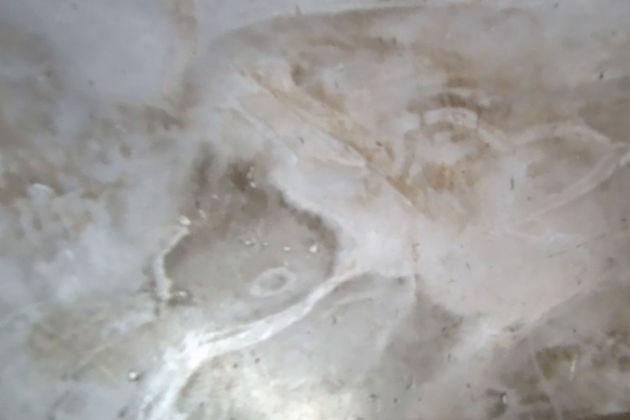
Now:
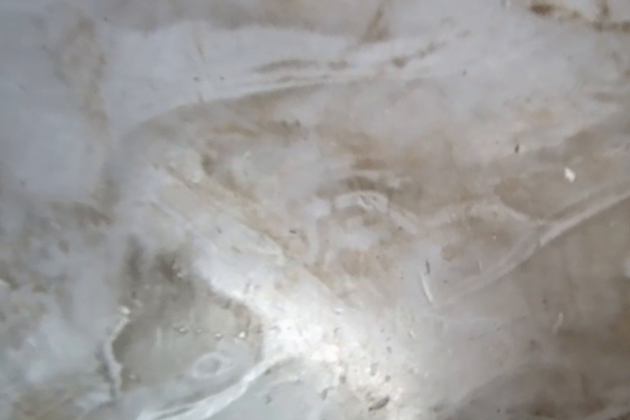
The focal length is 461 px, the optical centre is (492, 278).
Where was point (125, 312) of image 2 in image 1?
[185, 223]
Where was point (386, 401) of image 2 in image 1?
[461, 320]
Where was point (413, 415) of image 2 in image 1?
[488, 336]
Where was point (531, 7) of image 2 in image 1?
out of view
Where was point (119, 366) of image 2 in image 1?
[169, 282]
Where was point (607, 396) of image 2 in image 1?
out of view
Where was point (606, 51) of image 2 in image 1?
out of view
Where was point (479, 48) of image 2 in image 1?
out of view
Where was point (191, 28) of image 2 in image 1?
out of view
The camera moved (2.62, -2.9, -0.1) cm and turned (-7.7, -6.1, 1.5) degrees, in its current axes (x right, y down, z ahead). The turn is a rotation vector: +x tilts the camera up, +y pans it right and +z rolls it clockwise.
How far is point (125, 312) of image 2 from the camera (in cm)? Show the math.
Match in image 1: (185, 223)
Lens distortion: small
Without the rotation = (185, 223) rotated by (7.7, 6.1, -1.5) degrees = (243, 171)
Shift in y = 171 - 312 = -141 px
Pixels from centre = 171 - 278 = -107 px
Depth = (focal length * move down - pixels from centre * move ahead) / shift = (461 * (-2.9) - (-107) * (-0.1)) / (-141) = (-1336.9 - 10.7) / (-141) = -1347.6 / (-141) = 9.6 cm
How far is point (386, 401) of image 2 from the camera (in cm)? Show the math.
Match in image 1: (461, 320)
Lens distortion: small, but non-square pixels can throw off triangulation
Depth: about 9.8 cm
